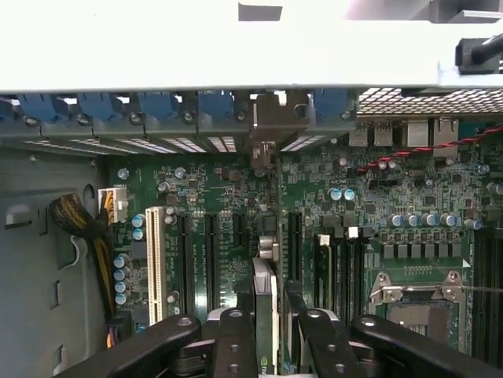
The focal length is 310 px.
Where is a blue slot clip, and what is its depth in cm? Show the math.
Position in the image: (160, 106)
Edge pixels: (140, 105), (178, 105)
Size in pixels = 178 - 140 = 38 px
Physical size: about 1.3 cm
Distance from the camera = focal length * physical size / size in pixels = 310 * 1.3 / 38 = 10.6 cm
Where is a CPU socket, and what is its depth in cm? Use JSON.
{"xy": [416, 296], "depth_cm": 23.6}
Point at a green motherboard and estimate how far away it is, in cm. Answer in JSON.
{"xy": [377, 197], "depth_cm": 23.4}
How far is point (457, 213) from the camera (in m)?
0.236
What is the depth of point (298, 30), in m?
0.079
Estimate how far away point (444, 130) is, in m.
0.203
